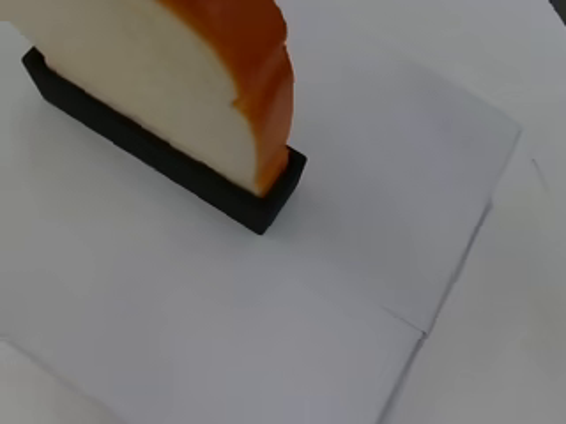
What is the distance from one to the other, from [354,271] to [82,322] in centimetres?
13.8

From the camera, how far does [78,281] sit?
0.27m

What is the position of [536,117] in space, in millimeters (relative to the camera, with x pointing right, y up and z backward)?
(155, 59, -335)

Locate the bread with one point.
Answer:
[167,80]

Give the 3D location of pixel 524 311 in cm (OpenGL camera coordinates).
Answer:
(12.7, -5.3, -28.7)

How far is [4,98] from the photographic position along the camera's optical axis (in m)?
0.29

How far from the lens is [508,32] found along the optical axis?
357mm

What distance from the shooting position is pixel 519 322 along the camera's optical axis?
0.934ft

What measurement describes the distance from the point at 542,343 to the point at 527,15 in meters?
0.22

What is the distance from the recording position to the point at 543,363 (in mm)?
278

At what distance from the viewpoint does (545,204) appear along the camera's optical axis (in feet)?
1.03

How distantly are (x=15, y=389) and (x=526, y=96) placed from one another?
328 millimetres

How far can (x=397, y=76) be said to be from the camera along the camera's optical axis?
1.094 feet

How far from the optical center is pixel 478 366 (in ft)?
0.90

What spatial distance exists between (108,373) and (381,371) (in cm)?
13.0
